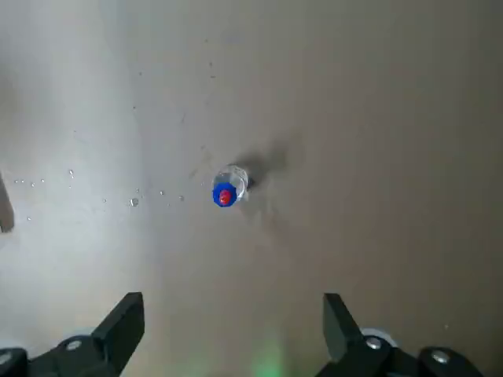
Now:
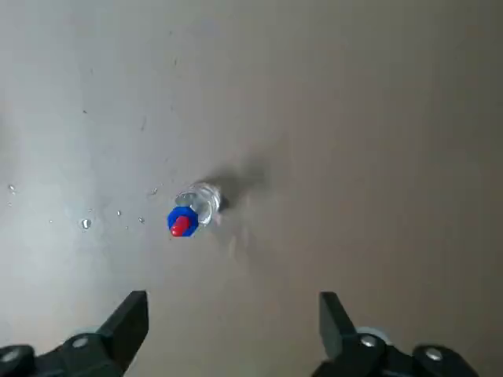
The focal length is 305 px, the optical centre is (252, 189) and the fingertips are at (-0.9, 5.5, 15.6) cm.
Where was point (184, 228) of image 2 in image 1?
[228, 199]
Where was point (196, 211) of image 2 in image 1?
[234, 186]
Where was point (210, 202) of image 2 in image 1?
[242, 179]
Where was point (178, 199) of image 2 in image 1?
[218, 177]
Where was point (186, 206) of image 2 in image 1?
[227, 182]
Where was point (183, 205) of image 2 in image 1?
[224, 181]
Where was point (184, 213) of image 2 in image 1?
[226, 187]
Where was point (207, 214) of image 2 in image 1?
[241, 189]
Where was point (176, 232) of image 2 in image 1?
[223, 201]
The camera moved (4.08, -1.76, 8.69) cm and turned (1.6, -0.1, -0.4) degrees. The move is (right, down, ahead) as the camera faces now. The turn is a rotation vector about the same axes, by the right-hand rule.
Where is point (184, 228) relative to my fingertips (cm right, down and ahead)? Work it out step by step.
Match in image 1: (228, 199)
Lens distortion: small
With the camera's turn undone = (228, 199) rotated by (-1.6, 0.1, 0.4) degrees = (228, 207)
Parallax in x = 228 - 184 = 44 px
Pixels from centre = 228 - 252 = -24 px
Depth = (focal length * move right - pixels from centre * move ahead) / parallax = (305 * 4.08 - (-24) * 8.69) / 44 = (1244.4 - (-208.56)) / 44 = 1452.96 / 44 = 33.0 cm
Right of the camera = (x - centre x) * depth / focal length = (184 - 252) * 33.0 / 305 = -7.4 cm
Down from the camera = (y - centre y) * depth / focal length = (228 - 189) * 33.0 / 305 = 4.2 cm
Offset = (right, down, depth) - fingertips = (-7.4, 4.2, 33.0) - (-0.9, 5.5, 15.6) = (-6.5, -1.3, 17.4) cm
Between the fingers? no
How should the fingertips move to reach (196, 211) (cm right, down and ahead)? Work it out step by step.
Match in image 1: (234, 186)
Lens distortion: small
With the camera's turn undone = (234, 186) rotated by (-1.6, 0.1, 0.4) degrees = (235, 194)
Parallax in x = 235 - 196 = 39 px
Pixels from centre = 235 - 252 = -17 px
Depth = (focal length * move right - pixels from centre * move ahead) / parallax = (305 * 4.08 - (-17) * 8.69) / 39 = (1244.4 - (-147.73)) / 39 = 1392.13 / 39 = 35.7 cm
Right of the camera = (x - centre x) * depth / focal length = (196 - 252) * 35.7 / 305 = -6.6 cm
Down from the camera = (y - centre y) * depth / focal length = (211 - 189) * 35.7 / 305 = 2.6 cm
Offset = (right, down, depth) - fingertips = (-6.6, 2.6, 35.7) - (-0.9, 5.5, 15.6) = (-5.7, -2.9, 20.1) cm
Between the fingers? no
